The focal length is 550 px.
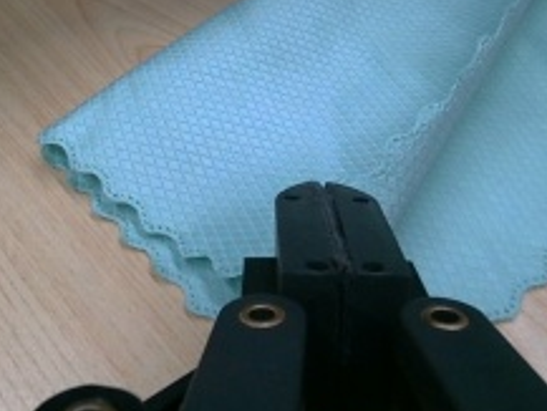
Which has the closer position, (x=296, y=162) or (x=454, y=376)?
(x=454, y=376)

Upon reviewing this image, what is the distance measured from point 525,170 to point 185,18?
0.426ft

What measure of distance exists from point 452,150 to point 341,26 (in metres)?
0.059

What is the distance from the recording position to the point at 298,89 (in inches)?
6.69

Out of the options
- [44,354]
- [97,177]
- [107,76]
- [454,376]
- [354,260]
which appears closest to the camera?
[454,376]

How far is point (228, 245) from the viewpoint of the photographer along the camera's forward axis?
0.130 m

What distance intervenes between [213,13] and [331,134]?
7.8cm

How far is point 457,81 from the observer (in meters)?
0.172

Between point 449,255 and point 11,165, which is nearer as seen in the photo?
point 449,255

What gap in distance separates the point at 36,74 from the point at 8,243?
0.070 meters

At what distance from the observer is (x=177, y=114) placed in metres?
0.161

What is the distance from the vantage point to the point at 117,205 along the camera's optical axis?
0.150m

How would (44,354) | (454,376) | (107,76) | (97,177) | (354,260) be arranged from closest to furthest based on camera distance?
(454,376), (354,260), (44,354), (97,177), (107,76)

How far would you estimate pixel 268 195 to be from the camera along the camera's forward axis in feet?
0.471

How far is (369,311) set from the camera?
0.079 meters

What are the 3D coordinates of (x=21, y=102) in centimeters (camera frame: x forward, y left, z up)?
(17.9, 8.2, 3.4)

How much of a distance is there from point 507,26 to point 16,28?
0.581 feet

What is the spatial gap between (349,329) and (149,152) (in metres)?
0.091

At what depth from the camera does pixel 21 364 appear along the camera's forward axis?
0.407 ft

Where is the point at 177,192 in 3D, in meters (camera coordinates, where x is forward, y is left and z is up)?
(0.142, 0.025, 0.003)

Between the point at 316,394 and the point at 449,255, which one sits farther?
the point at 449,255

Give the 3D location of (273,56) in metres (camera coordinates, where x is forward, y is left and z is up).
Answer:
(0.175, 0.000, 0.047)

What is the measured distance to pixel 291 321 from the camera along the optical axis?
0.071 m
